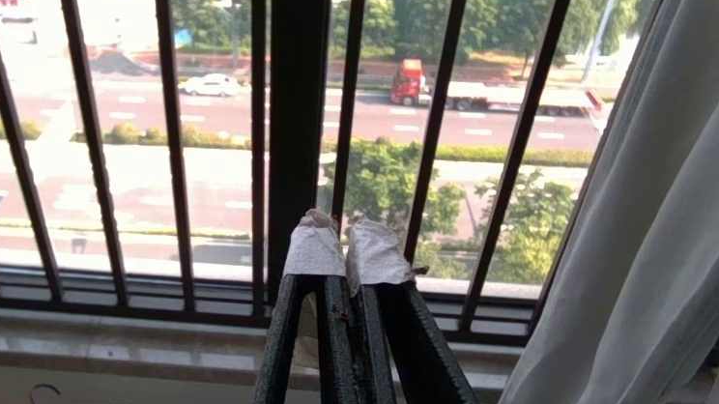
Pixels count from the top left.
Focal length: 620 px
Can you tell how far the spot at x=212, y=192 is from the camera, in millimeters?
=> 1083 mm
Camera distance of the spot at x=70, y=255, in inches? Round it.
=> 46 in
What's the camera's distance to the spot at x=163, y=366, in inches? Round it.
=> 44 in
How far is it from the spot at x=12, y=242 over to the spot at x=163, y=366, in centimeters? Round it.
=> 39 cm
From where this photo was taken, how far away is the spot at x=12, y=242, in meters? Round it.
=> 1.16 m
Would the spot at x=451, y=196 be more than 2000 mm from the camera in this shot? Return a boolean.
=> False
